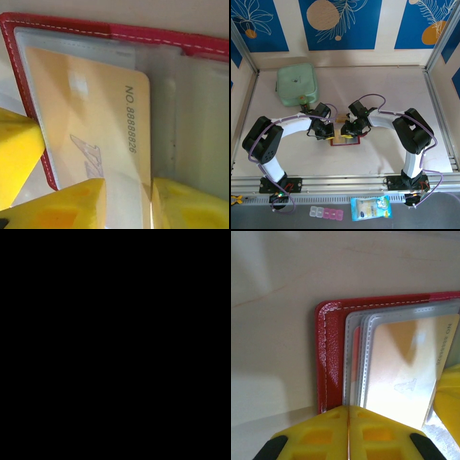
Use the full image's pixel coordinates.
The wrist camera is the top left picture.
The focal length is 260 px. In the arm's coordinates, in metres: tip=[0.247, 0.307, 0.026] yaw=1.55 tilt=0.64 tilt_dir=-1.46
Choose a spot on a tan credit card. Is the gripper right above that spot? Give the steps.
Tan credit card: at (86, 110)
Spot straight below the gripper: (132, 187)
Gap right in the picture: about -0.021 m
Gap up in the picture: about 0.025 m
Picture right, in the arm's axes = (cos(yaw), sin(yaw)) = (cos(1.55), sin(1.55)) = (0.021, 1.000)
Picture up, in the arm's axes = (-sin(yaw), cos(yaw)) = (-1.000, 0.021)
Move = gap right * picture right + gap up * picture up = -0.021 * (0.021, 1.000) + 0.025 * (-1.000, 0.021) = (-0.025, -0.020) m
New position = tip + move = (0.247, 0.307) + (-0.025, -0.020) = (0.222, 0.287) m
Distance to move = sqrt((-0.025)^2 + (-0.020)^2) = 0.032 m
Lined up (within 0.02 m)? 0.032 >= 0.02, so no
